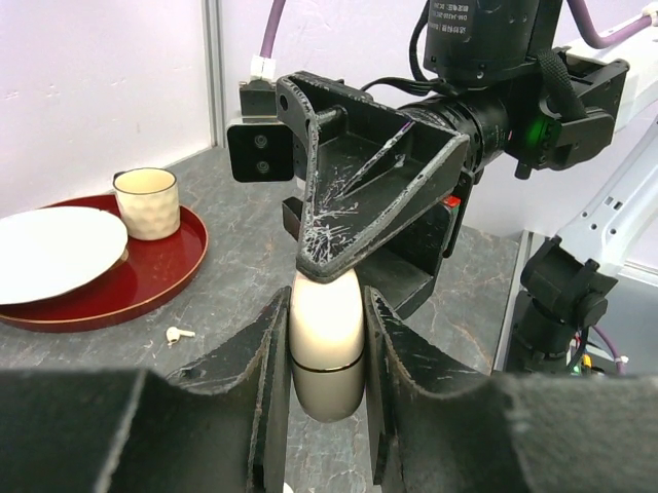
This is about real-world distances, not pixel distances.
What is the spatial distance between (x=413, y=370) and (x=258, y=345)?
36 millimetres

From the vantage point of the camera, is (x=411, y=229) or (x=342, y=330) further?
(x=411, y=229)

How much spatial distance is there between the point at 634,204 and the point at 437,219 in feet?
1.11

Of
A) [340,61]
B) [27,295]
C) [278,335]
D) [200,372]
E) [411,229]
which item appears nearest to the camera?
[200,372]

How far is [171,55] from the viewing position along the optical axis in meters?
0.80

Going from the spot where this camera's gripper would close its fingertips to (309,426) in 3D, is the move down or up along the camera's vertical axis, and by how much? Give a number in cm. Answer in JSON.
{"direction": "down", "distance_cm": 16.3}

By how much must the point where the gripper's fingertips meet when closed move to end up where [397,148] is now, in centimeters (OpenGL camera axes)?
(2.6, 5.8, -1.0)

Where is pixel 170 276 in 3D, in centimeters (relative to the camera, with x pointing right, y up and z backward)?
(-23.1, -4.0, -56.3)

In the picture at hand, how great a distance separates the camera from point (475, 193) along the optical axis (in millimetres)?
786

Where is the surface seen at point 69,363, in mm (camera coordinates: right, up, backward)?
(-292, -126, -438)

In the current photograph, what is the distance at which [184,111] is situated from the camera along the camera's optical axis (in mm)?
873

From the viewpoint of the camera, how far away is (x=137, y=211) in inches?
23.03

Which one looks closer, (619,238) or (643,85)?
(643,85)

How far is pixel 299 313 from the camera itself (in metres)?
0.12

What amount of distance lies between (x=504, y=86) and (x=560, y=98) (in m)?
0.03

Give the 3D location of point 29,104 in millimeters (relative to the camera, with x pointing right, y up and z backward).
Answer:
(-461, 217, -601)

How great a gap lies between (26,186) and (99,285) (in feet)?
0.83

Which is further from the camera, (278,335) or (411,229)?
(411,229)

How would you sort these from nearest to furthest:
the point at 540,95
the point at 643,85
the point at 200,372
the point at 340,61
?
the point at 200,372, the point at 540,95, the point at 643,85, the point at 340,61

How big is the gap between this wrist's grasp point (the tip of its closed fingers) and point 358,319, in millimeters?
31

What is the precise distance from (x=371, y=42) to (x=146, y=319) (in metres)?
0.60

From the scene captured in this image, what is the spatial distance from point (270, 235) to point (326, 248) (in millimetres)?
559

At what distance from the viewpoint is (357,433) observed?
408 millimetres

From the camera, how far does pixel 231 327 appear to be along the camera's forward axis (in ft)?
1.66

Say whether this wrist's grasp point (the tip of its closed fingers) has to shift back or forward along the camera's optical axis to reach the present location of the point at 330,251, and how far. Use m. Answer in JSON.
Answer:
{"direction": "back", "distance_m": 0.022}

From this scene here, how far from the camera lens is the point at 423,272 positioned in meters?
0.20

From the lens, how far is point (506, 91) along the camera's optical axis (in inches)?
9.79
